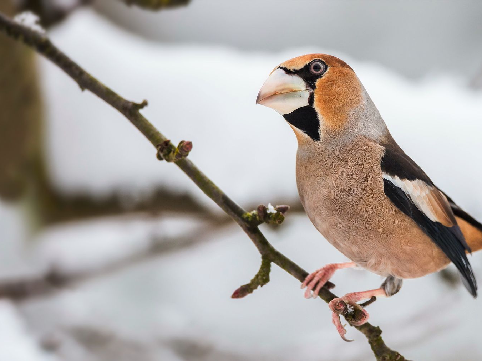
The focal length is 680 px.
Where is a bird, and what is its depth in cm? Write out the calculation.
Location: (367, 187)
Endpoints: (283, 63), (474, 296)
Span in the image = √((474 - 283)² + (296 - 63)²) = 301 px
Actual span ≈ 14.8 cm
Depth = focal length · actual span / span in the image = 680 · 14.8 / 301 = 33.4 cm
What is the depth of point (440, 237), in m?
0.34
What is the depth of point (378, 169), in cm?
33.5
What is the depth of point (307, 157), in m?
0.33
